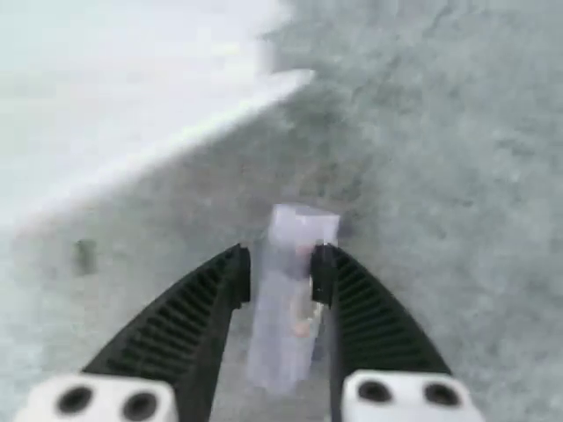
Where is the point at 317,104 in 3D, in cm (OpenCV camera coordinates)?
(1.2, -3.0, 11.7)

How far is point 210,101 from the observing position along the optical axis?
11.7cm

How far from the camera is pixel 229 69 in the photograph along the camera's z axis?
4.49 inches

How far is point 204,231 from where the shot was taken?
131 mm

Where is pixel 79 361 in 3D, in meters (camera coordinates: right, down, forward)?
(-0.071, 0.056, 0.144)

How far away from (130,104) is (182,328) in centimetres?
6.8

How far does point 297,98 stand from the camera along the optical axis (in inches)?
4.62

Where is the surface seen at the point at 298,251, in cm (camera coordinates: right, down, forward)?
(0.7, 1.4, 12.2)

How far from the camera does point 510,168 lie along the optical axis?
0.113m

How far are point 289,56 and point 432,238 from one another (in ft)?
0.226

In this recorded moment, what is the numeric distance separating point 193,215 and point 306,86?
54 mm

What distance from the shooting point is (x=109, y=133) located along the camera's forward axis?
0.403ft

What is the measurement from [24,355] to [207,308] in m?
0.087

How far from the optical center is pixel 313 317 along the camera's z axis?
0.415 ft

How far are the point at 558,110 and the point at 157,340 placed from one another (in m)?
0.119

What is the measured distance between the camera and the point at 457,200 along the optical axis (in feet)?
0.388

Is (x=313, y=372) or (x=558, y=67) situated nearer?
(x=558, y=67)

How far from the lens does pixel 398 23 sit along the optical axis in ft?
0.357

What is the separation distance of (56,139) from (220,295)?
7.2cm
